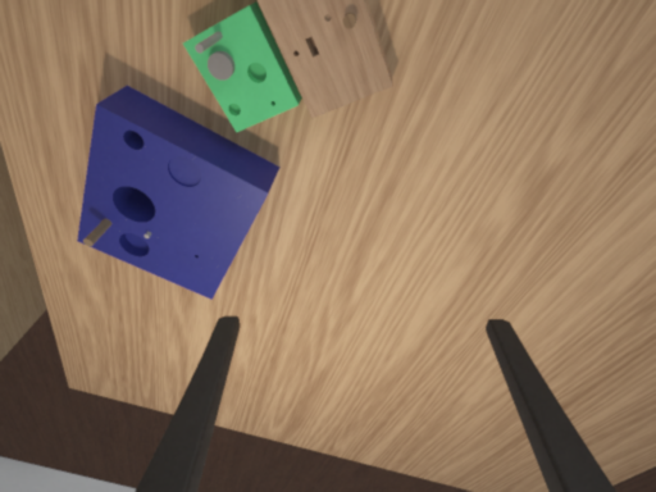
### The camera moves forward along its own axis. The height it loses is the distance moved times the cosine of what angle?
Approximately 40 deg

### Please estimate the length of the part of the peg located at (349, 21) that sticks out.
Approximately 0.9 cm

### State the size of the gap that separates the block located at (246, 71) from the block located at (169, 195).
Approximately 2.9 cm

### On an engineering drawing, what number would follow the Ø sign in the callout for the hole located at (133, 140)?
Approximately 2.1 cm

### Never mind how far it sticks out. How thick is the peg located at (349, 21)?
Approximately 1.1 cm

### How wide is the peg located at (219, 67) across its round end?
Approximately 2.3 cm

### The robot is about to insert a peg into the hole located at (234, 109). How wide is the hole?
Approximately 1.2 cm

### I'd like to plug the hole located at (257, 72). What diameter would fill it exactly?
Approximately 1.8 cm

